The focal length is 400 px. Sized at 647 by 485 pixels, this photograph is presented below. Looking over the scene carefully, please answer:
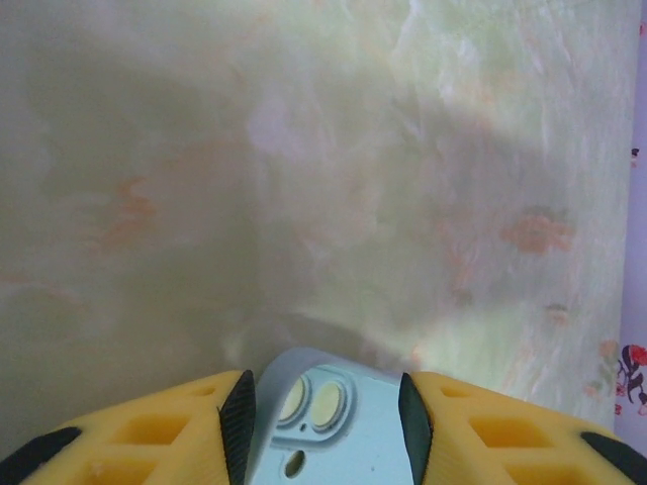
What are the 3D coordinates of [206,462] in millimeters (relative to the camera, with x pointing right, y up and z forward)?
(-18, -33, 60)

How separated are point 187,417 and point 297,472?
6.0 cm

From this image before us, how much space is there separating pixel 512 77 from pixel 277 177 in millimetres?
178

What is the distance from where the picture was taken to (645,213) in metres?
0.559

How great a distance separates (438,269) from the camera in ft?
0.557

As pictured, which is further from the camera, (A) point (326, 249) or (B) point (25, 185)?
(A) point (326, 249)

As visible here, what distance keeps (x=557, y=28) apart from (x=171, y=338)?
1.037 ft

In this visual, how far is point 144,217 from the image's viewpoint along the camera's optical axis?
8.0 cm

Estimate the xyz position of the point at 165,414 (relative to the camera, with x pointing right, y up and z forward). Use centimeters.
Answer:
(-2.9, -3.1, 7.1)

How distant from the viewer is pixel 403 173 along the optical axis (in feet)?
0.480

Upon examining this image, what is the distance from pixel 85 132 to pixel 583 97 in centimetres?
38.8

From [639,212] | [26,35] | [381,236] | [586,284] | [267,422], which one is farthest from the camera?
[639,212]

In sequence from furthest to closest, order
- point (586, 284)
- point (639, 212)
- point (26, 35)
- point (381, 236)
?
point (639, 212) → point (586, 284) → point (381, 236) → point (26, 35)

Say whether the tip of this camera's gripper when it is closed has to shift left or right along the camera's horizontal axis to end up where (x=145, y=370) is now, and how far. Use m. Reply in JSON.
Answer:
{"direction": "left", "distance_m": 0.038}

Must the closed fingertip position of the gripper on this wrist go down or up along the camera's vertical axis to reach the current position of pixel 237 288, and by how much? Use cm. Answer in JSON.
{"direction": "up", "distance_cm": 1.8}

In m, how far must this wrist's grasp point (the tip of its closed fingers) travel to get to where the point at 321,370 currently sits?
0.023

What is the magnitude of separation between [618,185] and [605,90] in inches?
5.80

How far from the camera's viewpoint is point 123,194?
77 mm

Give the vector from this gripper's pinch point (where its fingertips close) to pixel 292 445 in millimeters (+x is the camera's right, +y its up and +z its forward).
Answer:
(-10, -27, 15)

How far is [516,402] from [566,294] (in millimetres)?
312

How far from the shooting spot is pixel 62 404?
0.072 m

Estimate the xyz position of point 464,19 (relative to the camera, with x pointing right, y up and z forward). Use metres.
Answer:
(0.062, 0.098, 0.174)

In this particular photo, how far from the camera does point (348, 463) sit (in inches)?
5.16

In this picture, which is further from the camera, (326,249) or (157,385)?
(326,249)

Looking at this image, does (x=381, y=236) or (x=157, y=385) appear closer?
(x=157, y=385)

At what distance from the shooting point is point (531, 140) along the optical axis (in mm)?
246

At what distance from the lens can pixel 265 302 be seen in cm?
10.4
